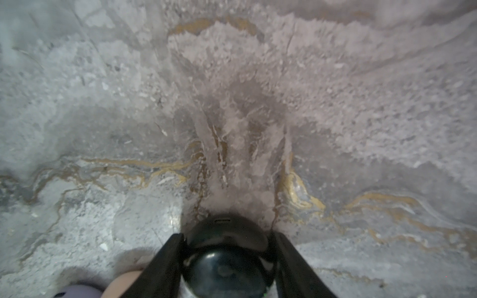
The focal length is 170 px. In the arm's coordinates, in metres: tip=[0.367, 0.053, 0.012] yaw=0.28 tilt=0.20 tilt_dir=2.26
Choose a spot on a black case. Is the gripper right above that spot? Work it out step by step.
Black case: pixel (226, 263)
Where the gripper would land: (230, 241)
Offset right in the image ≈ 0.001 m
Offset up in the image ≈ 0.007 m, after correcting for the viewing angle (in raw pixels, the point is below the landing spot)
Image right, in the arm's axes = (cos(yaw), sin(yaw)) = (cos(0.28), sin(0.28)) = (0.961, 0.276)
Image up, in the arm's axes = (-sin(yaw), cos(yaw)) = (-0.276, 0.961)
Move = offset right * image right + offset up * image up = 0.001 * (0.961, 0.276) + 0.007 * (-0.276, 0.961) = (-0.001, 0.007) m
Target = tip + move = (0.367, 0.053) + (-0.001, 0.007) = (0.366, 0.060) m
Distance to move = sqrt((-0.001)^2 + 0.007^2) = 0.007 m
Lined up (within 0.02 m)? 0.007 < 0.02, so yes
